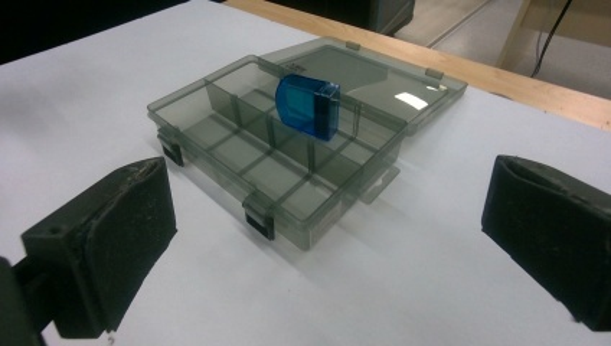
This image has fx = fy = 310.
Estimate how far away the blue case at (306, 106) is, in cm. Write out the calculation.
Physical span ≈ 6.1 cm
Opposite edges: (275, 100), (339, 113)
Apparent span = √((339 - 275)² + (113 - 100)²) = 65 px
Distance from the camera = focal length × physical span / apparent span = 310 × 6.1 / 65 = 29.1 cm
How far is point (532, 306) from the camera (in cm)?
19.0
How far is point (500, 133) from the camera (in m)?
0.303
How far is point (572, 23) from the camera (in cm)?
114.6
